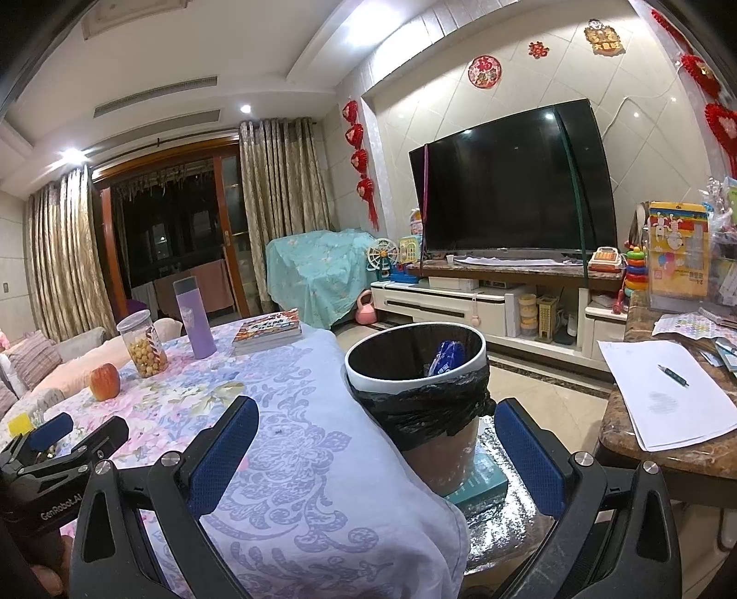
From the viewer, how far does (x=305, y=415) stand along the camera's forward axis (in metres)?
0.32

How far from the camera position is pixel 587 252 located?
0.95 m

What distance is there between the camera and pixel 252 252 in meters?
2.62

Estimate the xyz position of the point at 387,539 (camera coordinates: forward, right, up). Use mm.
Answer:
(157, 9, -159)

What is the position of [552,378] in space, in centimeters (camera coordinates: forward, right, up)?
(103.7, 77.2, -26.8)

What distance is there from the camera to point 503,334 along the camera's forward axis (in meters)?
1.30

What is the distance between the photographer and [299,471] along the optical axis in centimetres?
23.3

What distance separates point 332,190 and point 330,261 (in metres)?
1.26

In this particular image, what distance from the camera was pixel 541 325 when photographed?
1.17 meters

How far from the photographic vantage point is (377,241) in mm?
2190

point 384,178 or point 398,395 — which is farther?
point 384,178

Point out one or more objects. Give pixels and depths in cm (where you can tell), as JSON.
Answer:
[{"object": "pen", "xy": [675, 375]}, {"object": "black bag", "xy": [429, 406], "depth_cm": 29.9}, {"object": "blue wrapper", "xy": [446, 358], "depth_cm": 37.7}]

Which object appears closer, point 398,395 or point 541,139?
point 398,395

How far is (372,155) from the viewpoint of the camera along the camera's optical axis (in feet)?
6.92

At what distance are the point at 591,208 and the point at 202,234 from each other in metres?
4.01

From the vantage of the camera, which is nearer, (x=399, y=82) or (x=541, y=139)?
(x=541, y=139)

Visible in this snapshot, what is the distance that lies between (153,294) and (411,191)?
3.56 metres

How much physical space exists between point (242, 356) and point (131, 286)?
3.73 m
